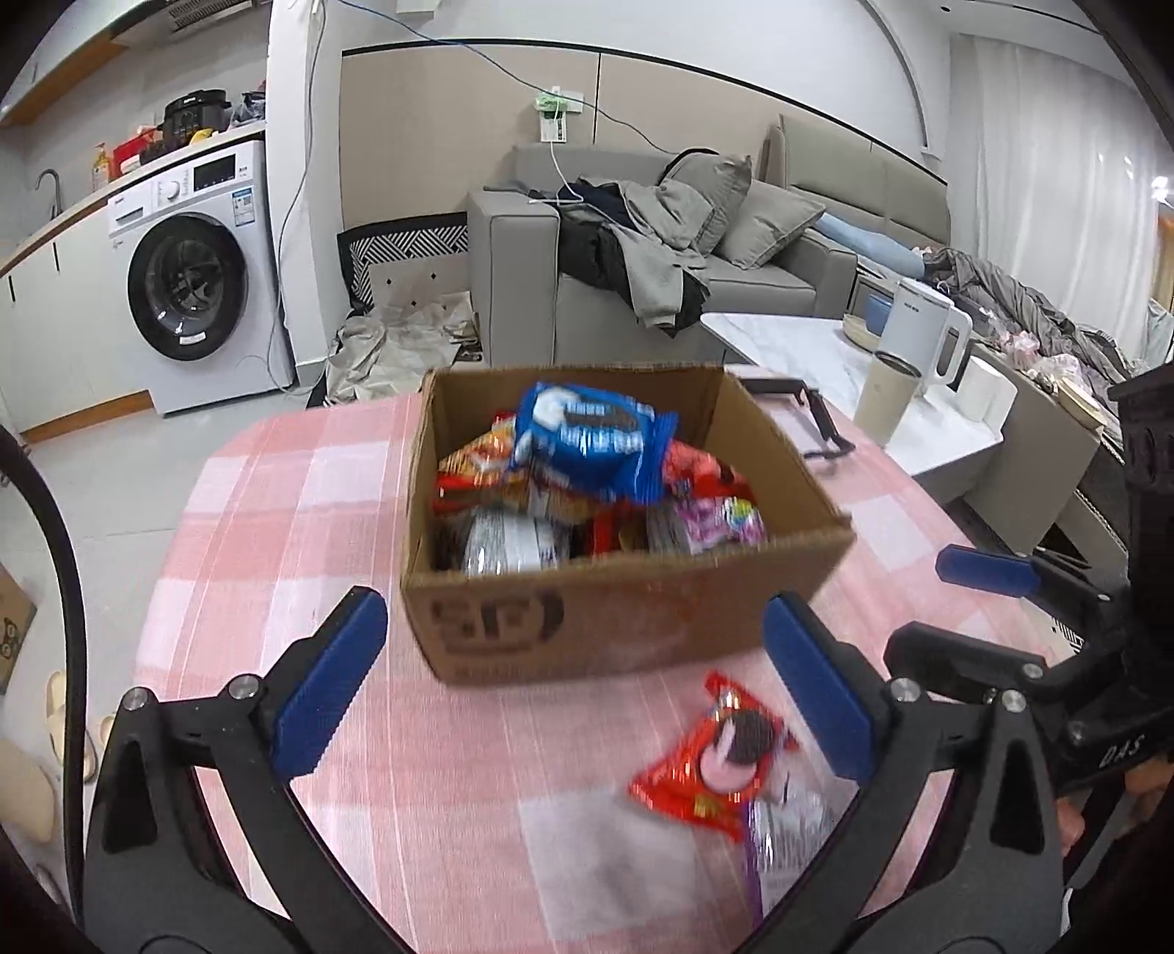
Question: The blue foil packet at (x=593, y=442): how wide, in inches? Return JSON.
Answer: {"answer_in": 3.1}

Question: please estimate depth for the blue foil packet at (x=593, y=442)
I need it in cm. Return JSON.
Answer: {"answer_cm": 22.3}

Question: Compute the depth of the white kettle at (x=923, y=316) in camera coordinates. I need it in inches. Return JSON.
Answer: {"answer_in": 32.2}

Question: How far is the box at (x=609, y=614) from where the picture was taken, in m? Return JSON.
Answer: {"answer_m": 0.213}

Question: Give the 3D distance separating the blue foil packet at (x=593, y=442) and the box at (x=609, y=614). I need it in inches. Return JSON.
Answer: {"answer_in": 3.4}

